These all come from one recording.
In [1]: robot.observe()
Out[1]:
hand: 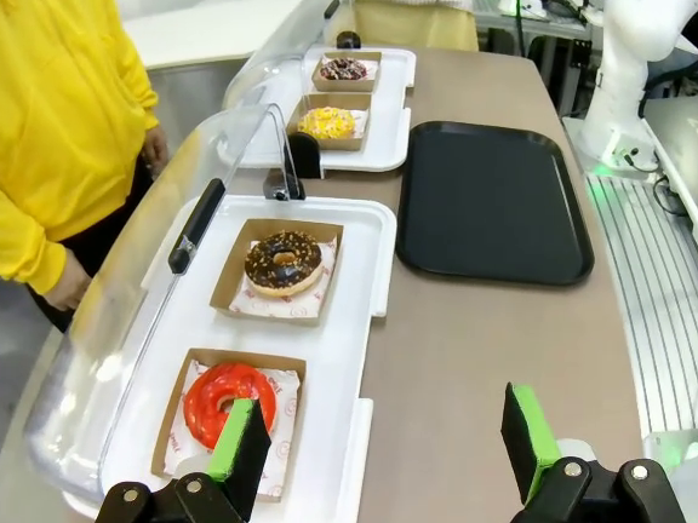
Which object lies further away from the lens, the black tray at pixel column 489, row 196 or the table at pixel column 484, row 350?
The black tray is further away.
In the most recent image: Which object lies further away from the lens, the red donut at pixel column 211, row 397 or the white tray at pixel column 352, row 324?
The white tray is further away.
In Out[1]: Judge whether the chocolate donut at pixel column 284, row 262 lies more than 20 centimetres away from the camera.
yep
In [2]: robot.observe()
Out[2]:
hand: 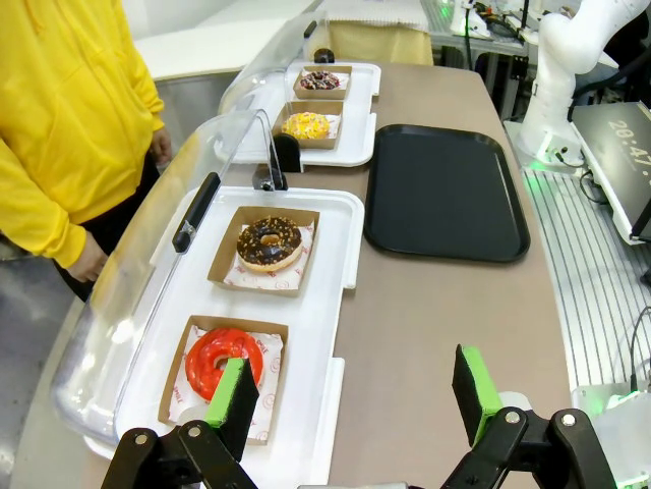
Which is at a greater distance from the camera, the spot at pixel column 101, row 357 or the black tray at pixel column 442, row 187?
Looks like the black tray at pixel column 442, row 187.
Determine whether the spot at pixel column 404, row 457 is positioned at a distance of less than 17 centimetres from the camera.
nope
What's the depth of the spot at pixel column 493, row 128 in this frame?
73.9 centimetres, roughly.
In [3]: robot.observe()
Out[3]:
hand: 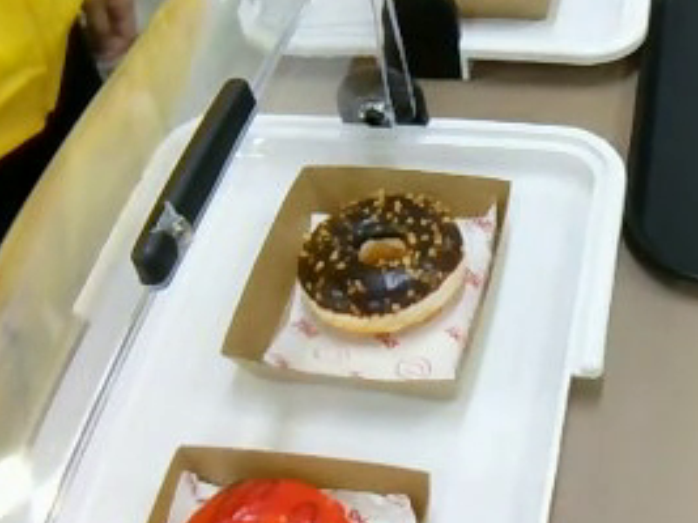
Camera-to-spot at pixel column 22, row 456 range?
The camera is 28.4 centimetres from the spot at pixel column 22, row 456.
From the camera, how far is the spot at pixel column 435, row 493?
Around 45.1 centimetres.
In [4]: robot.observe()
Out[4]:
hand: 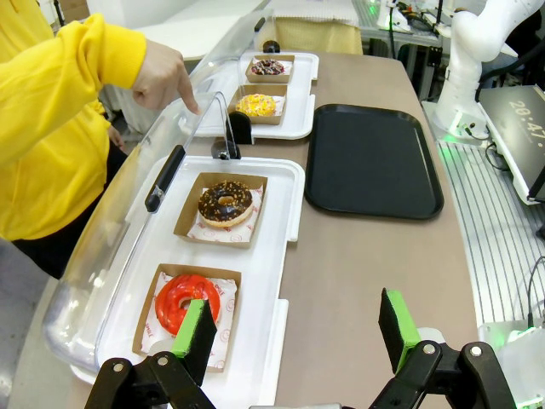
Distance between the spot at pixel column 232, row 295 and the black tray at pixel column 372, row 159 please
About 39.5 centimetres.
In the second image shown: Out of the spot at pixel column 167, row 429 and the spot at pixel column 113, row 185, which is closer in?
The spot at pixel column 167, row 429 is the nearer one.
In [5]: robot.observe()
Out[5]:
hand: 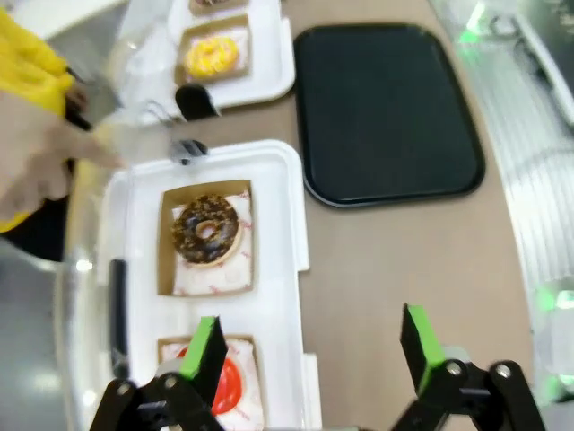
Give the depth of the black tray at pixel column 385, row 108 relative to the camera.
Close to 45.5 centimetres.
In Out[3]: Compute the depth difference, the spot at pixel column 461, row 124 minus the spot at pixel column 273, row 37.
by 18.3 centimetres
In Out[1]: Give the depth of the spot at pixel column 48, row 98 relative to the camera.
Its depth is about 48.8 centimetres.
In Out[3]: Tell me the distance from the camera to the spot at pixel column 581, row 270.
Roughly 50.2 centimetres.
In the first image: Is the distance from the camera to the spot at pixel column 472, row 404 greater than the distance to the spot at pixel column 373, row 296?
nope
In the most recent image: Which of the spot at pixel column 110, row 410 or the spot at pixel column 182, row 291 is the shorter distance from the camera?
It looks like the spot at pixel column 110, row 410 is nearer.
